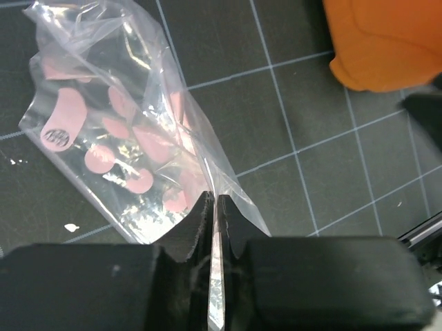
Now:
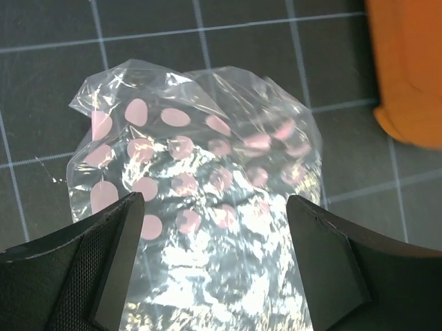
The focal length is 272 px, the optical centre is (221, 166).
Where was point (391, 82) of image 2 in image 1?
[342, 31]
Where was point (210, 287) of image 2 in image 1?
hidden
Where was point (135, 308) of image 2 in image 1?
hidden
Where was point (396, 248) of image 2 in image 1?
on the gripper
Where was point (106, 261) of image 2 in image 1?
on the gripper
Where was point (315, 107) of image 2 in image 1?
[275, 63]
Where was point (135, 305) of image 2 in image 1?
hidden
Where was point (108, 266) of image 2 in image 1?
on the gripper
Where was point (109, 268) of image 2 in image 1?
on the gripper
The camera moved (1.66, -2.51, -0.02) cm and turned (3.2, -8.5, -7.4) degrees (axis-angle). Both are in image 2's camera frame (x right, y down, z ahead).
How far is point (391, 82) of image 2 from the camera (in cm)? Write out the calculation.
In image 1: (342, 31)
Lens distortion: small
With the camera's turn undone = (342, 31) rotated by (-3.2, 8.5, 7.4) degrees = (407, 59)
Parallax in y = 59 − 82 = -23 px
Pixels from centre = 59 − 166 = -107 px
Depth = (focal length × move down − pixels from centre × move ahead) / parallax = (272 × (-2.51) − (-107) × (-0.02)) / (-23) = (-682.72 − 2.14) / (-23) = -684.86 / (-23) = 29.8 cm
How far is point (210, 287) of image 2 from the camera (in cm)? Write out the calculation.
In image 1: hidden, so can't triangulate
Depth ≈ 29.4 cm
